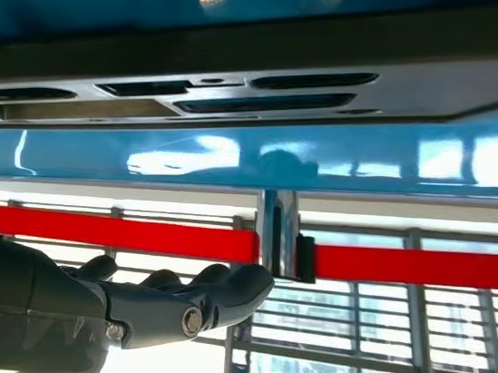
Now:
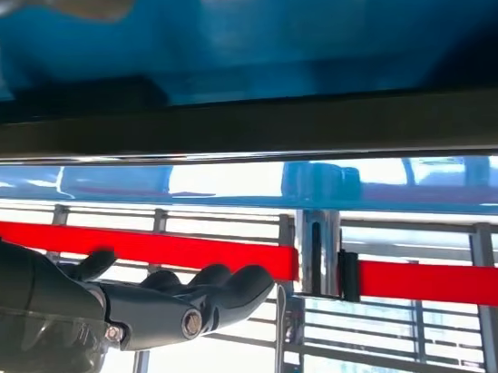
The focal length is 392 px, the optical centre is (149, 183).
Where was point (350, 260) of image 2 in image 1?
[307, 244]
